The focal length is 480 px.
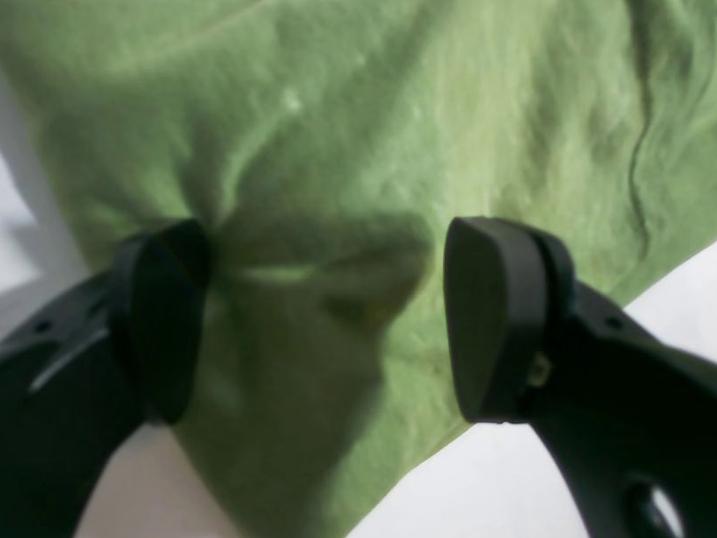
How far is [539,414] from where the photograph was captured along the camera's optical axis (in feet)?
0.283

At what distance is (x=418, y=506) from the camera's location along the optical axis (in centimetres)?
15.7

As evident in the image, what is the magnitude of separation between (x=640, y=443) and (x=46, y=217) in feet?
0.394

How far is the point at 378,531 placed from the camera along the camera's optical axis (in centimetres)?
15.2

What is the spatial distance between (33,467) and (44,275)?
5.6cm

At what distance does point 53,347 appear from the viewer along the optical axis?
69 millimetres

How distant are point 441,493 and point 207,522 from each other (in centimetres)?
7.7

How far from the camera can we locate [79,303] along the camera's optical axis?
0.079 m

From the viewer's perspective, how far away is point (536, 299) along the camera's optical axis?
7.7 cm

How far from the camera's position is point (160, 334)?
87mm

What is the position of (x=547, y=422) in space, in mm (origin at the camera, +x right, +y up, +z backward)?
(33, -27, -85)

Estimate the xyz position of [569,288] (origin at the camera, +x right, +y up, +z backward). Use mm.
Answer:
(34, -3, -78)

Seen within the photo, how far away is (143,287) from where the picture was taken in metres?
0.081

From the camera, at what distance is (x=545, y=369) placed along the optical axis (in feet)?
0.272

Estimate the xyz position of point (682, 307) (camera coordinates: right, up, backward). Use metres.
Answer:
(0.156, -0.019, -0.237)
